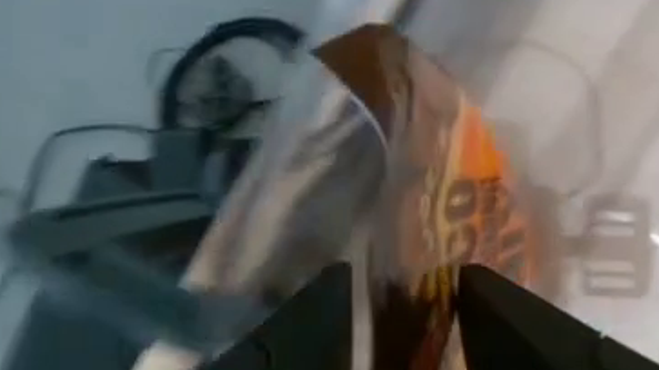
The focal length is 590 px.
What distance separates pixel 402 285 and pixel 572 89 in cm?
12.2

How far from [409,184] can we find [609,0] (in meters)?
0.130

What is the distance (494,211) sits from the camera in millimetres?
119

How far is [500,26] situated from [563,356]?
135 millimetres

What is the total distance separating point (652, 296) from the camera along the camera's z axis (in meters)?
0.175

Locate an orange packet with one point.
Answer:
(432, 205)

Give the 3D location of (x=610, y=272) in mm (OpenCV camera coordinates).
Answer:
(87, 27, 177)

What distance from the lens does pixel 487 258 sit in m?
0.114

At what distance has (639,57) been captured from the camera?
17.3 cm

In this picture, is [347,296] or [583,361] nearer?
[583,361]

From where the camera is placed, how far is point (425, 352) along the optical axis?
91 mm

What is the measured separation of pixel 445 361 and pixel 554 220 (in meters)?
0.098

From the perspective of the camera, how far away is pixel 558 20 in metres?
0.177

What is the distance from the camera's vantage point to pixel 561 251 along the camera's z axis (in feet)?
0.591

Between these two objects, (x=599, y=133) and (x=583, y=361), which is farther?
(x=599, y=133)

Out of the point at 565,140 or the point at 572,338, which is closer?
the point at 572,338

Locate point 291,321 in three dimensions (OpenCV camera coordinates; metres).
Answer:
(-0.005, 0.018, 0.079)

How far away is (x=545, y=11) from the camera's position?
0.178 meters
